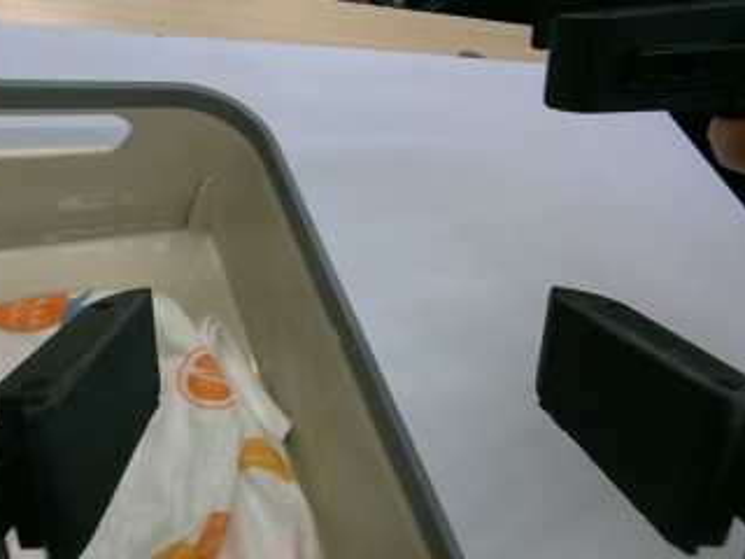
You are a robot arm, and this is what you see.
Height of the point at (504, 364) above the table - 0cm
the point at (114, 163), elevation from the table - 5cm
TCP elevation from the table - 16cm
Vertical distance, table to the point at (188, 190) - 3cm
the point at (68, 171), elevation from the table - 5cm
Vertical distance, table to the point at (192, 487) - 3cm
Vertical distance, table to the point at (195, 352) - 4cm
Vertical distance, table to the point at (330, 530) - 2cm
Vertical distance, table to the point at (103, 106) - 8cm
